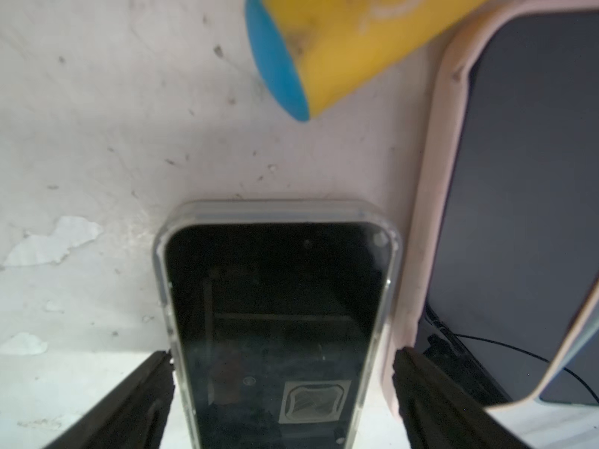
the surface at <88, 375> depth (from camera) (cm): 9.8
sensor-to-surface at <282, 375> distance (cm): 10.4
the surface at <282, 375> distance from the surface at <88, 375> (cm): 8.0
the surface at <225, 149> depth (from camera) (cm): 7.3
farther of the surface at <120, 340> and the surface at <23, 57>: surface at <120, 340>
the surface at <297, 123> camera range (cm): 7.3
